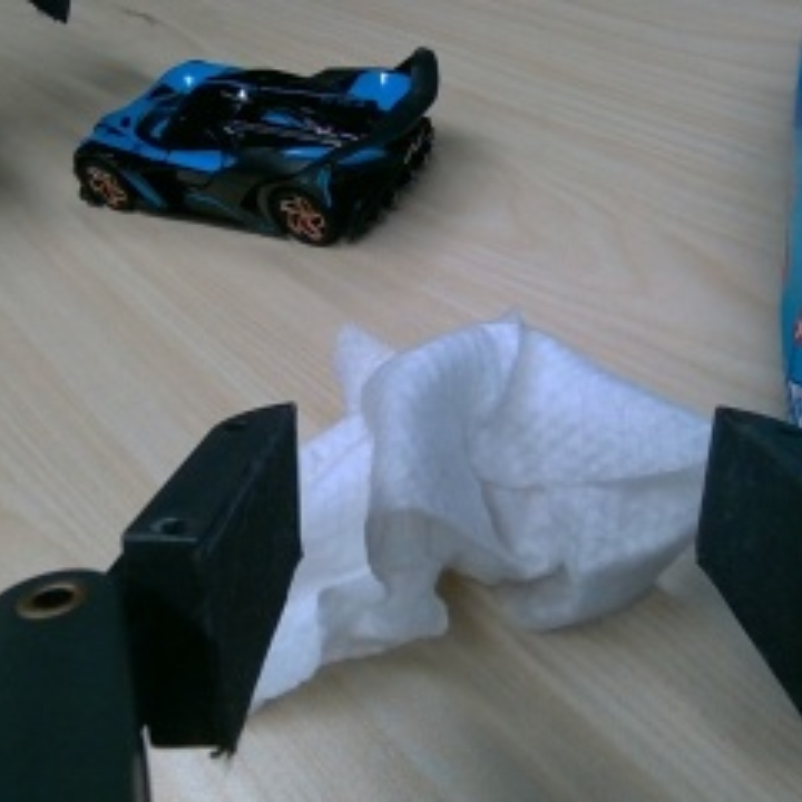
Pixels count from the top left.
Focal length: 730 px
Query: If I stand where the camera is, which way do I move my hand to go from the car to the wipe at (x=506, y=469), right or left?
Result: Right.
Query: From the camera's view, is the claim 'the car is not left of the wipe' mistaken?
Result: Yes.
